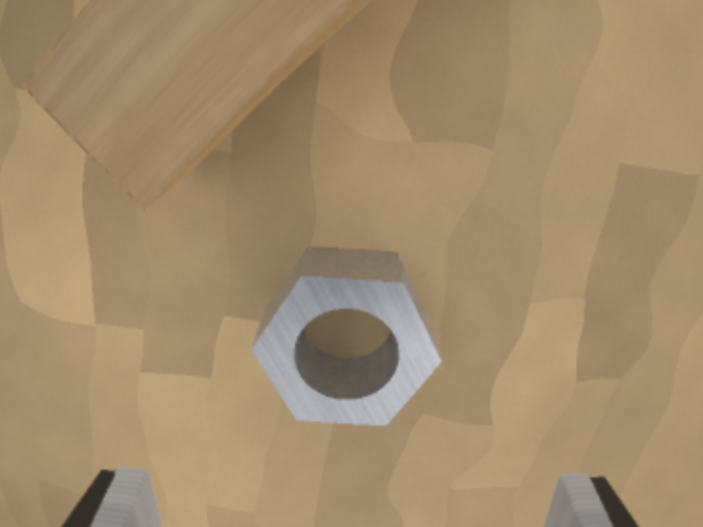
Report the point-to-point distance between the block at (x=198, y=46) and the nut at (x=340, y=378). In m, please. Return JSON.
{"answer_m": 0.088}
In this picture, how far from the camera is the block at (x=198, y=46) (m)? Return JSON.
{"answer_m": 0.093}
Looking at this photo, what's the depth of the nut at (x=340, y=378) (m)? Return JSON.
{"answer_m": 0.147}
